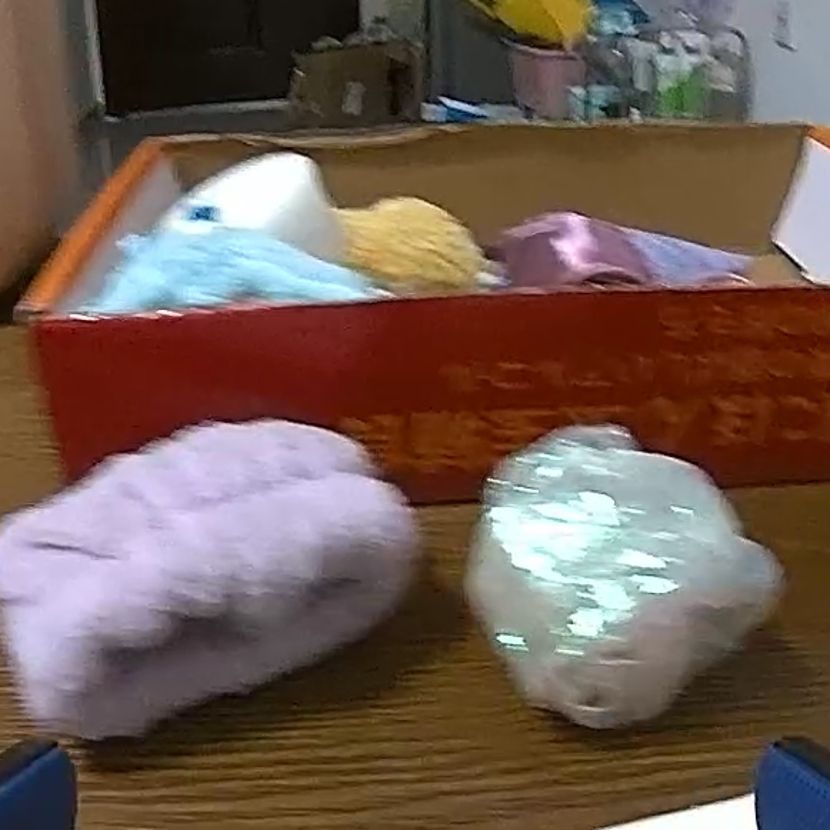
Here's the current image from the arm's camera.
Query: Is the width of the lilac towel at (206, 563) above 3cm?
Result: yes
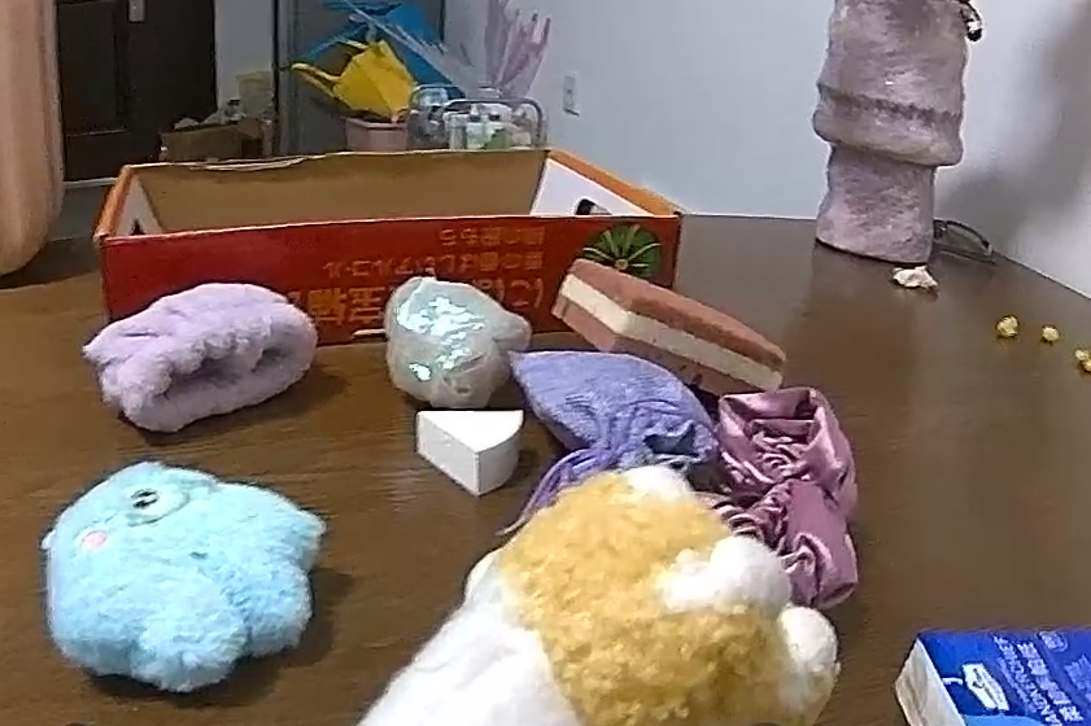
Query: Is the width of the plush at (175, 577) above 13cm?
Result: no
